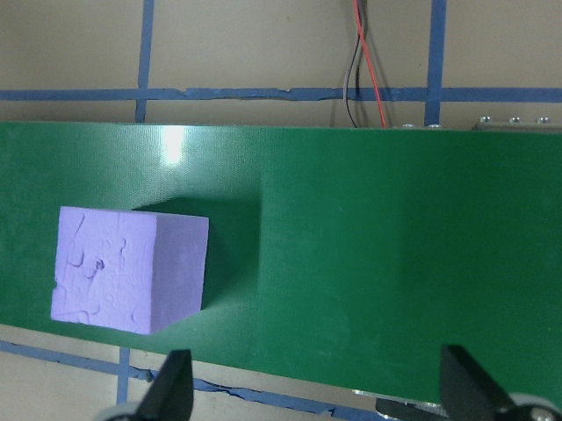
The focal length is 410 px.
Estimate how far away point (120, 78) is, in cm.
35.6
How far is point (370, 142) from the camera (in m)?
0.23
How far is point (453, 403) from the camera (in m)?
0.13
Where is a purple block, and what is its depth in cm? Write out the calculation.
Position in the image: (129, 267)
Opposite edges: (56, 265), (203, 278)
Size in pixels = √((203 − 56)² + (278 − 265)²) = 148 px
Actual size ≈ 8.1 cm
Distance = focal length × actual size / size in pixels = 410 × 8.1 / 148 = 22.4 cm
